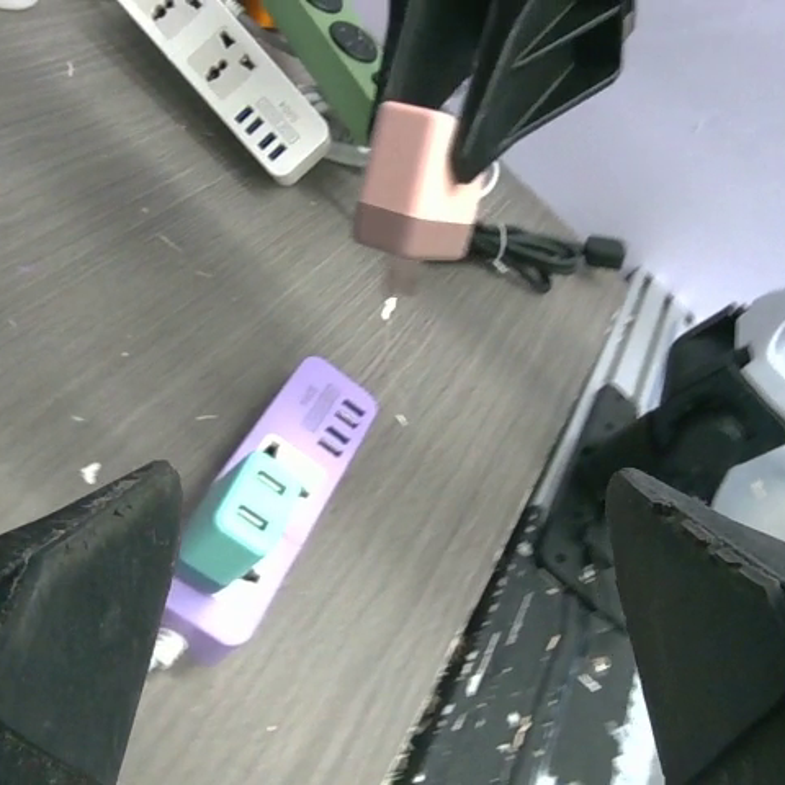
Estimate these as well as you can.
1. Which word, right or left, makes 'the teal plug at (x=247, y=515) is not to the ___ of the gripper' false from the camera's view?
left
2. In a left-right flipped copy of this picture, which side would the teal plug at (x=247, y=515) be on relative to the pink plug at (x=417, y=205), left or right?
right
3. Scanning upward from the bottom edge of the image, which of the purple socket strip or the pink plug at (x=417, y=205) do you hit first?
the purple socket strip
4. At a constant speed, which of the purple socket strip or the pink plug at (x=417, y=205) would the camera reach sooner if heading straight for it?
the pink plug
